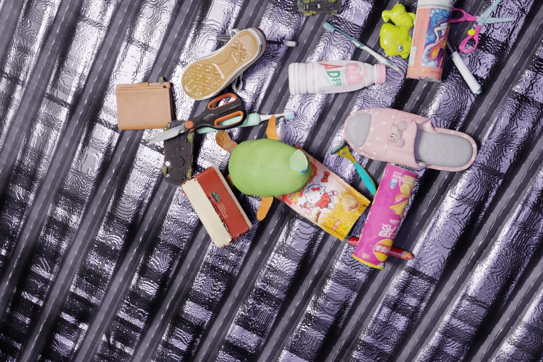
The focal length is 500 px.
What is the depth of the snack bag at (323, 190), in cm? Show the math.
Opposite edges: (304, 153), (370, 200)
Real span across the line of sight ≈ 17.6 cm
Span in pixels = √((370 - 304)² + (200 - 153)²) = 81 px
Distance = focal length × real span / span in pixels = 500 × 17.6 / 81 = 108.6 cm
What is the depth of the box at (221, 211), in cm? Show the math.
Opposite edges: (197, 174), (235, 239)
Real span across the line of sight ≈ 16.8 cm
Span in pixels = √((235 - 197)² + (239 - 174)²) = 75 px
Distance = focal length × real span / span in pixels = 500 × 16.8 / 75 = 112.0 cm
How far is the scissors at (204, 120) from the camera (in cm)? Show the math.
Opposite edges: (146, 140), (244, 108)
Real span across the line of sight ≈ 22.7 cm
Span in pixels = √((244 - 146)² + (140 - 108)²) = 103 px
Distance = focal length × real span / span in pixels = 500 × 22.7 / 103 = 110.2 cm
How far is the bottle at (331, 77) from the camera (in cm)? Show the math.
Opposite edges: (288, 79), (385, 73)
Real span across the line of sight ≈ 20.3 cm
Span in pixels = √((385 - 288)² + (79 - 73)²) = 97 px
Distance = focal length × real span / span in pixels = 500 × 20.3 / 97 = 104.6 cm
